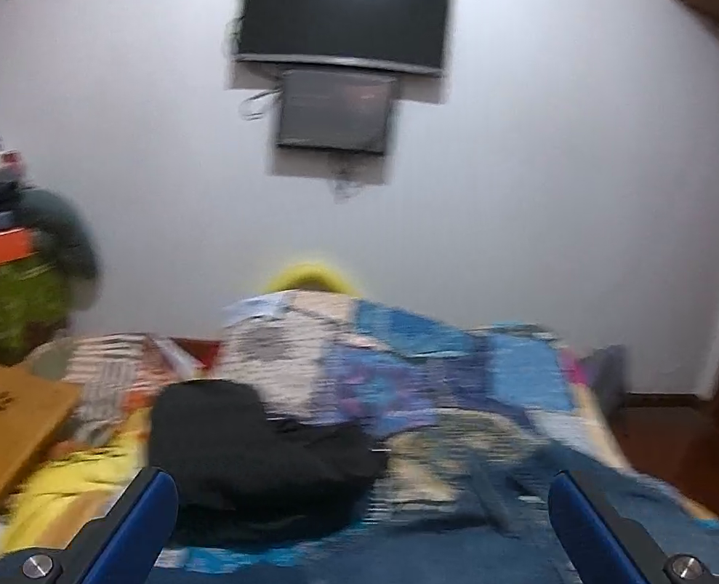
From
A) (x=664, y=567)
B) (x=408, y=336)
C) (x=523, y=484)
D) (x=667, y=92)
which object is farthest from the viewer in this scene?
(x=667, y=92)

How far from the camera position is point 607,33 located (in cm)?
138.8

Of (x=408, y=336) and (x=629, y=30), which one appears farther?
(x=629, y=30)

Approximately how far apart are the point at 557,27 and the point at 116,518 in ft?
6.187

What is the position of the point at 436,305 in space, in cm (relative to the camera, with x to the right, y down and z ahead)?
(29.1, 4.7, 167.3)

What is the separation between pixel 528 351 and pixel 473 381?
0.184m

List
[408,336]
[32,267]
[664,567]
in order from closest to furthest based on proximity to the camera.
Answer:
[664,567] → [408,336] → [32,267]

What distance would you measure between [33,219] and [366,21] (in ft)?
4.175

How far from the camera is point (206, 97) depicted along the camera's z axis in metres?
1.408

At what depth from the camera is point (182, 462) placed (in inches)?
16.70

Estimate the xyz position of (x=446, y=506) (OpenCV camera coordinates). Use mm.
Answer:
(90, 217, 412)

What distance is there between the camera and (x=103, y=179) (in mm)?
1445

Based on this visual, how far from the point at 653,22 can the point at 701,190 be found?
0.803 m

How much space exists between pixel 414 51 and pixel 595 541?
154.7 centimetres

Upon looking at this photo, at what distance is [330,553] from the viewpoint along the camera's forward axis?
0.387 meters

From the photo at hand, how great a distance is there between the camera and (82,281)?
1538 millimetres

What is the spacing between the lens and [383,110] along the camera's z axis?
1.397 metres

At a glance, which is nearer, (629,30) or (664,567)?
(664,567)

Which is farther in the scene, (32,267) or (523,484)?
(32,267)

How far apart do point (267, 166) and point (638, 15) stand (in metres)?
1.689

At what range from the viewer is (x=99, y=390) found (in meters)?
0.872

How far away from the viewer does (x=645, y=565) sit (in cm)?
6.2

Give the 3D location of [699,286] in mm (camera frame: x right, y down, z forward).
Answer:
(1646, -81, 1716)
